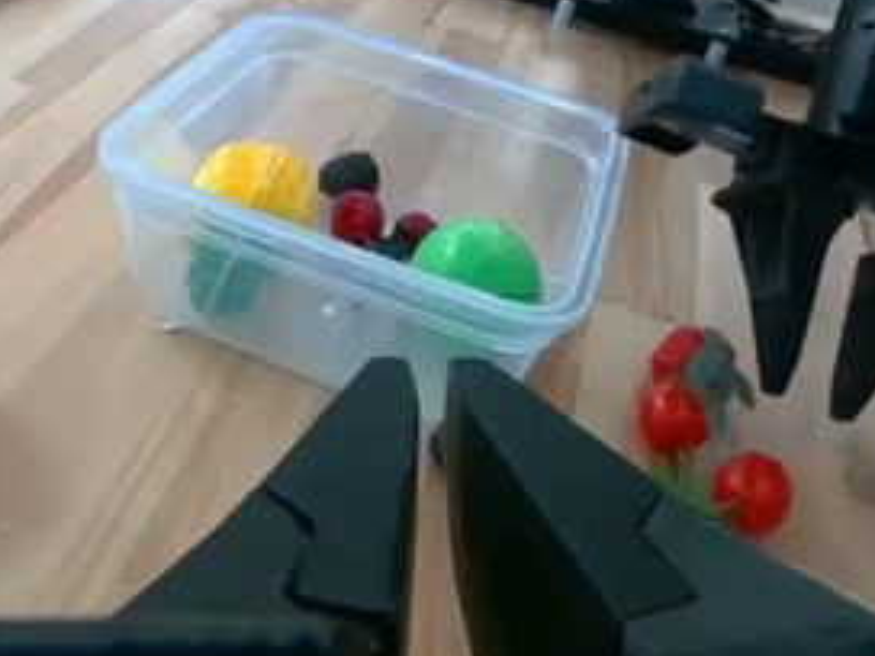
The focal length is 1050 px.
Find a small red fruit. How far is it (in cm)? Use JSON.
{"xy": [754, 490], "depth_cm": 33.8}
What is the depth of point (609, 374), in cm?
40.0
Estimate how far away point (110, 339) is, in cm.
36.3
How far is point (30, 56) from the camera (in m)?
0.526
